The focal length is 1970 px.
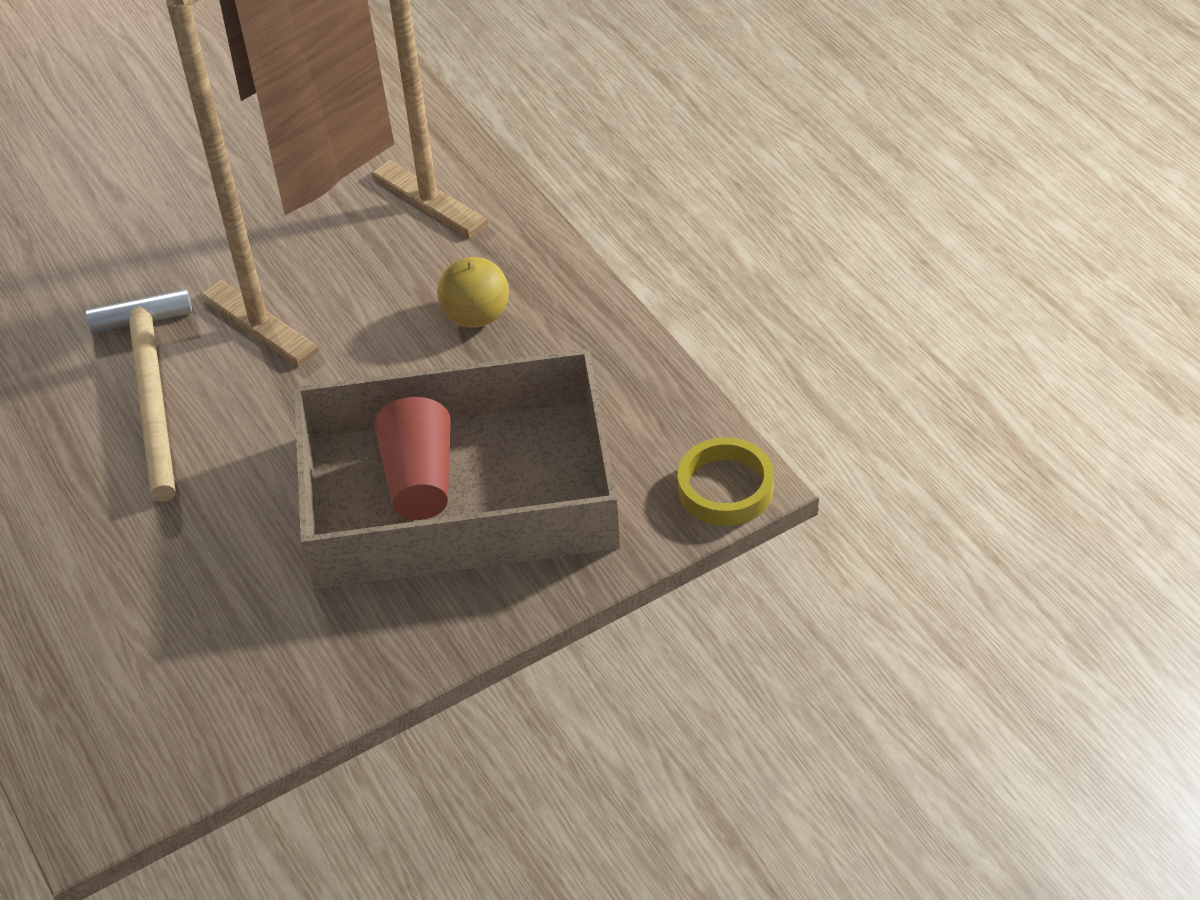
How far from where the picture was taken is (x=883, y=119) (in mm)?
3320

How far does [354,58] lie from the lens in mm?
2012

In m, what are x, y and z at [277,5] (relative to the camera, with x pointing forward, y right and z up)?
(1.895, -0.311, 0.429)

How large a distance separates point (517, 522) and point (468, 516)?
0.156ft

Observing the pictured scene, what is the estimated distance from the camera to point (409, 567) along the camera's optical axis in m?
1.897

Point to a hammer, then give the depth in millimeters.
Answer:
(147, 375), 2065 millimeters

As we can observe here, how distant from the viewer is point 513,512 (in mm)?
1857

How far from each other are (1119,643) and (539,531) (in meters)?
1.054

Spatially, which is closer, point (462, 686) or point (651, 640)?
point (462, 686)

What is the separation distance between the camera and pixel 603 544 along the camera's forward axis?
1.910m

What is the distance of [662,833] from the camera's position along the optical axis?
2.451 meters

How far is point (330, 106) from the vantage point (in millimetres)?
2021

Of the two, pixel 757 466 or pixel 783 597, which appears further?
pixel 783 597

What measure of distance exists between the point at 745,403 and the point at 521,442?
0.954 m

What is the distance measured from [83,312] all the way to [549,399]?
1.786 feet

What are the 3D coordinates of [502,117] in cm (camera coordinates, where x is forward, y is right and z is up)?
(336.9, -16.7, 57.0)

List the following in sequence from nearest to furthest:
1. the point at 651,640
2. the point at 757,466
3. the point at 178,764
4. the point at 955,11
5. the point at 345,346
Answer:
the point at 178,764
the point at 757,466
the point at 345,346
the point at 651,640
the point at 955,11

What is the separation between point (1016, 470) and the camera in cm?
280.6
